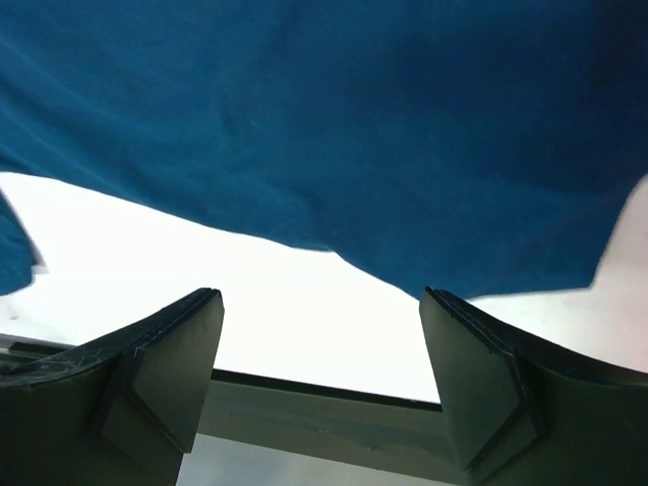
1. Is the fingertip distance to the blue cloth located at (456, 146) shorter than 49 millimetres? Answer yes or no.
No
